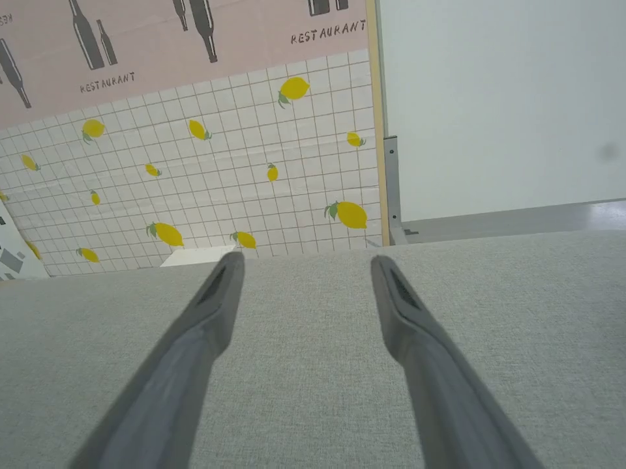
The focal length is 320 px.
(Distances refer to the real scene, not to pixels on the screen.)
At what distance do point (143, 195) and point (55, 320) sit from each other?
0.673 metres

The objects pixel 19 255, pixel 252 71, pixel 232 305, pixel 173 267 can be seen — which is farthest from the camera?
pixel 19 255

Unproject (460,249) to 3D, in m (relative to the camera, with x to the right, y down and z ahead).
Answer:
(0.180, 0.018, 0.402)

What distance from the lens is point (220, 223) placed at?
995mm

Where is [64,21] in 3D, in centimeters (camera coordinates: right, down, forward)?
(-64.1, -55.3, 76.3)

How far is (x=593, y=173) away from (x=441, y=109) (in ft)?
1.663

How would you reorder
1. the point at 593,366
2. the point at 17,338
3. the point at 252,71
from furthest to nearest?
the point at 252,71 → the point at 17,338 → the point at 593,366

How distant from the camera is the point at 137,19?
75.5 centimetres

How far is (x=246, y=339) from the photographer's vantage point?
0.960ft

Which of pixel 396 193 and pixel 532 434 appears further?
pixel 396 193

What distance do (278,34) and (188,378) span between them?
0.853 metres

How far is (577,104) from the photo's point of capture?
90.9cm

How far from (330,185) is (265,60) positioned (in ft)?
1.174

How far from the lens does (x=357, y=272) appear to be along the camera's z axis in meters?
0.380

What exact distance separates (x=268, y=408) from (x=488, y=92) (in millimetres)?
1016

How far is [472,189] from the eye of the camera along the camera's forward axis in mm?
1047

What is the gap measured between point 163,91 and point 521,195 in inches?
43.67

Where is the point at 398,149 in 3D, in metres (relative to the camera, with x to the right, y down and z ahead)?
(0.266, -0.266, 1.015)

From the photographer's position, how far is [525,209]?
3.481ft

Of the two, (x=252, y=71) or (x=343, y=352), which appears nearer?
(x=343, y=352)

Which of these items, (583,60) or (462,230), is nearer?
(583,60)

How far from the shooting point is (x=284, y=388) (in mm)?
240

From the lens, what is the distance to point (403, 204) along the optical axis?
109.5 centimetres
